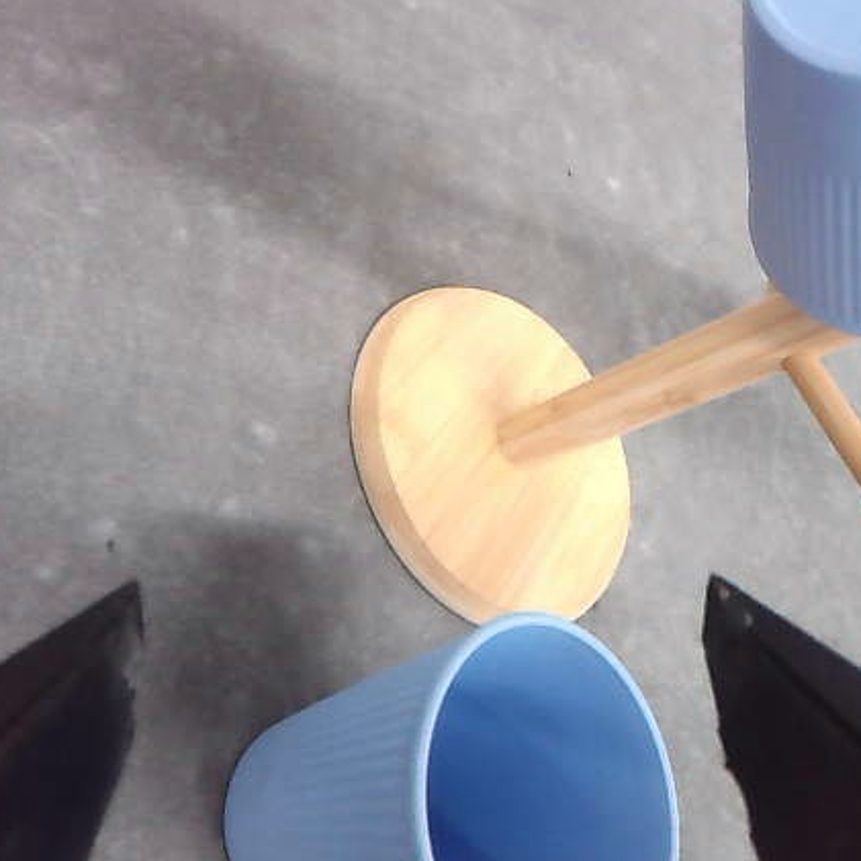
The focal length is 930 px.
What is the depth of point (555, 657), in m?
0.24
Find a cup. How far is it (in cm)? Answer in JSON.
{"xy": [506, 755], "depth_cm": 27.1}
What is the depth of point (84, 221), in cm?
31.7
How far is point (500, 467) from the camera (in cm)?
38.1
